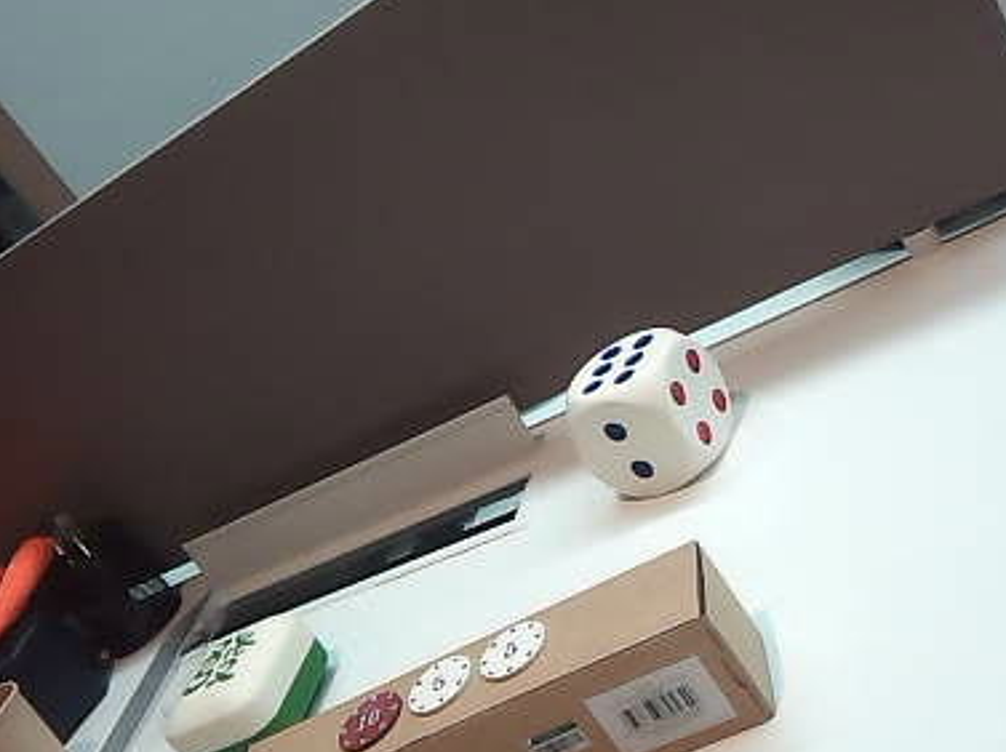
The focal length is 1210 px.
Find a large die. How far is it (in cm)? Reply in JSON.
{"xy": [652, 414], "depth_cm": 74.8}
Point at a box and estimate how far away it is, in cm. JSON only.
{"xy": [647, 673], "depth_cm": 55.6}
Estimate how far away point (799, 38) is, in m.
0.772
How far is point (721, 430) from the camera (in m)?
0.783
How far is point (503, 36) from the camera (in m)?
0.806
